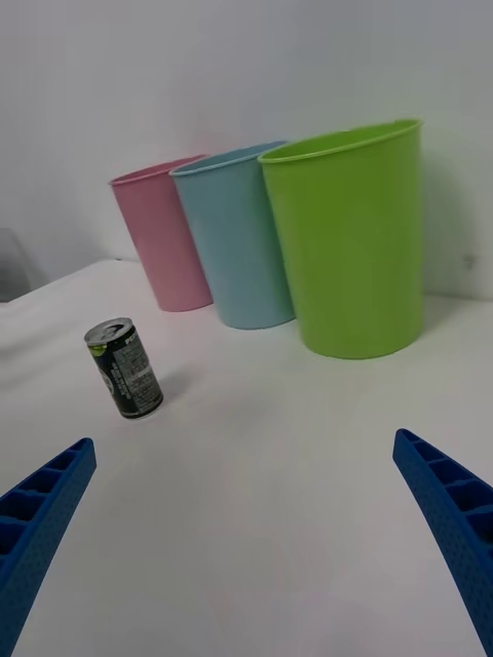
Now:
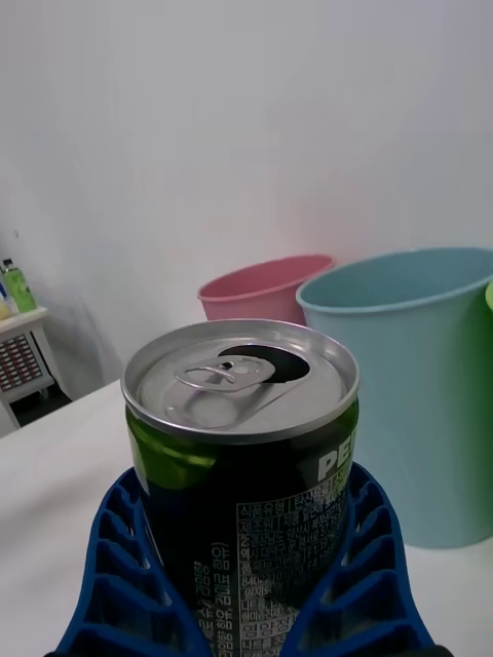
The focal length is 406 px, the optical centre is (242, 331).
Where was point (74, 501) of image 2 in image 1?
[22, 349]
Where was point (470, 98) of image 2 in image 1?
[274, 35]
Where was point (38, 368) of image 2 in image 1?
out of view
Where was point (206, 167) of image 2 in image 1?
[112, 83]
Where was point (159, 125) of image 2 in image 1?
[68, 43]
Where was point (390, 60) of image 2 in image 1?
[229, 2]
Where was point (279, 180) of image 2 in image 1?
[167, 94]
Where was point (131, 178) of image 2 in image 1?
[47, 93]
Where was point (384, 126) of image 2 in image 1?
[230, 52]
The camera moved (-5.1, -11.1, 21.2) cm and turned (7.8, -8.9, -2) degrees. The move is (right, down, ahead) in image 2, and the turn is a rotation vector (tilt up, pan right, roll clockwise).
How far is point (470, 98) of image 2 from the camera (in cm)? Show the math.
Match in image 1: (274, 35)
Lens distortion: too large to triangulate
Depth by eye ≈ 32.4 cm
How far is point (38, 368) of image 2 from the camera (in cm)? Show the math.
Match in image 1: out of view, so can't triangulate
Depth by eye ≈ 277.0 cm
